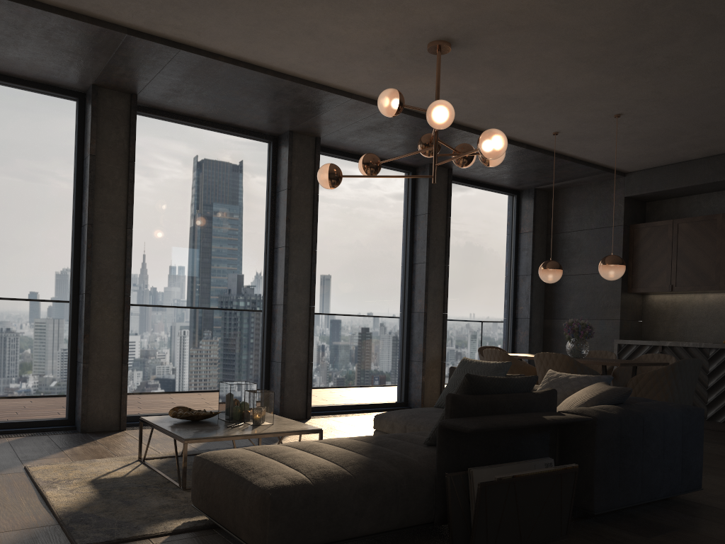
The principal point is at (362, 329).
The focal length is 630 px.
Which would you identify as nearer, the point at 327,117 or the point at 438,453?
the point at 438,453

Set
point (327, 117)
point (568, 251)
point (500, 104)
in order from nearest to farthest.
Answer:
point (500, 104), point (327, 117), point (568, 251)

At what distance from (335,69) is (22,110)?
2.72m

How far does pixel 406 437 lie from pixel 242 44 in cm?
315

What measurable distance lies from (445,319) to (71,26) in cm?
500

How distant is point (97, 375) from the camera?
5483 mm

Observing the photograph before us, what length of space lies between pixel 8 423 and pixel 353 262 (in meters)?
3.87

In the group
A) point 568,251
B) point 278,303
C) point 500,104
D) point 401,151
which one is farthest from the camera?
point 568,251

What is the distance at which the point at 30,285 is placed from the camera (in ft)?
17.8

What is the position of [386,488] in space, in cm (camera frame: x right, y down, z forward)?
(11, 71, 279)

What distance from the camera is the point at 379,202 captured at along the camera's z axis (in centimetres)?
752

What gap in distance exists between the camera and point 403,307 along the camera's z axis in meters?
7.76

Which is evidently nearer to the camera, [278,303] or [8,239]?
[8,239]

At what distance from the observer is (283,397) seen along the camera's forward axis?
6501mm

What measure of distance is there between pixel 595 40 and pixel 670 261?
3960 mm

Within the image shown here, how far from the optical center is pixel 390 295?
764 cm

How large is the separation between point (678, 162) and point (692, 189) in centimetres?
36

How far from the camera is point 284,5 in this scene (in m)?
4.04

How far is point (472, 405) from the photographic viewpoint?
3.04m

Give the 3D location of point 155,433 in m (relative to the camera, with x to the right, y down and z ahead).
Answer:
(-1.82, 0.92, 5.48)

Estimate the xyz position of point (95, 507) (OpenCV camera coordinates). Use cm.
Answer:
(-137, 92, 322)

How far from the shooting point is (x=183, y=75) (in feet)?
16.8

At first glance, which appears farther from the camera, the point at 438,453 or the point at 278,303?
the point at 278,303
